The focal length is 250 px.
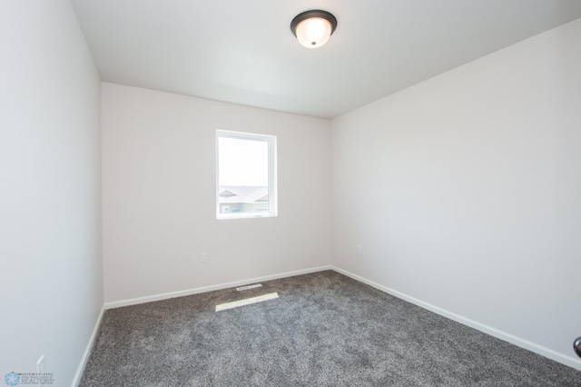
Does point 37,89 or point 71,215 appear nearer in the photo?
point 37,89

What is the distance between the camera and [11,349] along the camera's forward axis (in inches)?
35.1

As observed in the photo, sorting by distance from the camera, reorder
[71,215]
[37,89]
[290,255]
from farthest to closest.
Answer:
[290,255], [71,215], [37,89]

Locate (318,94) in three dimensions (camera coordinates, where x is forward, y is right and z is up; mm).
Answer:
(3096, 340, 1211)

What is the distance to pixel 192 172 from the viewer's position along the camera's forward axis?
3141mm

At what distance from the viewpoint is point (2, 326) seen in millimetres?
840

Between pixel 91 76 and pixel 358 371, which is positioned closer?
pixel 358 371

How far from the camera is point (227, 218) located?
335 centimetres

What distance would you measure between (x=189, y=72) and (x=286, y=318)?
8.64ft

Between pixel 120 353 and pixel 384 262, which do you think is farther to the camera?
pixel 384 262

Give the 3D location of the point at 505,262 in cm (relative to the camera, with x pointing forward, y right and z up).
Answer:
(212, 181, -58)

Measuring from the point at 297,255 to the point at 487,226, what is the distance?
7.91 ft

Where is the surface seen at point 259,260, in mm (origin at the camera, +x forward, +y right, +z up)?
(3555, -442, -942)

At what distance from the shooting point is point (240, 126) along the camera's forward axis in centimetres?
343

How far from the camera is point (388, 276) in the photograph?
124 inches

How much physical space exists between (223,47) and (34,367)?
228 centimetres

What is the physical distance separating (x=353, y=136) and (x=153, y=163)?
2685mm

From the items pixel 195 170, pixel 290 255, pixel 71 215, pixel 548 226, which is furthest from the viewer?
pixel 290 255

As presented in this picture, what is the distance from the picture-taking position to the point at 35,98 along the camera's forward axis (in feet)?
3.68

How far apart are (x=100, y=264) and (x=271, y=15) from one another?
2761 mm

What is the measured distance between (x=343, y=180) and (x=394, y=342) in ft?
7.62

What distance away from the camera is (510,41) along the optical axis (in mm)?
2018

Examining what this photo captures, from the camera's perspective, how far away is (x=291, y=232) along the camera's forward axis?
12.5 ft
